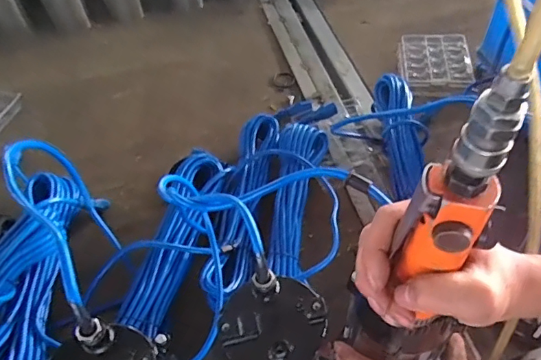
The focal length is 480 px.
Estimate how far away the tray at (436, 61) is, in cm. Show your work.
Endpoints: (397, 65), (473, 66)
True size ~ 15.1 cm
Apparent size = sqrt((473 - 397)**2 + (66 - 65)**2) = 76 px
Depth = focal length * true size / apparent size = 480 * 15.1 / 76 = 95.4 cm
